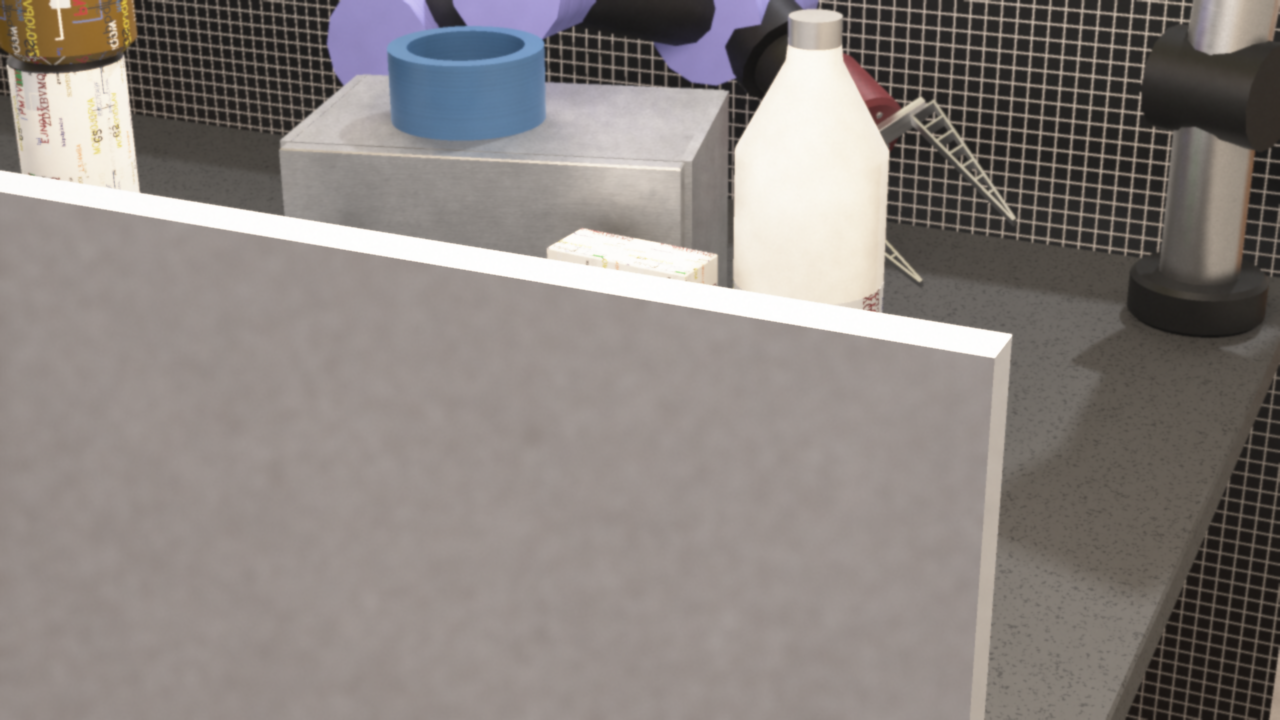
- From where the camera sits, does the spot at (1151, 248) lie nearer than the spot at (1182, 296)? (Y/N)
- N
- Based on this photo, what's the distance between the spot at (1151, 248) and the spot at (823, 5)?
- 36 centimeters
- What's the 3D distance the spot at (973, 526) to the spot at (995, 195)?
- 78 centimeters
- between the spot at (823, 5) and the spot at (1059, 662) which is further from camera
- The spot at (823, 5)
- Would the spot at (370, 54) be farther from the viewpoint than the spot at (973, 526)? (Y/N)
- Y
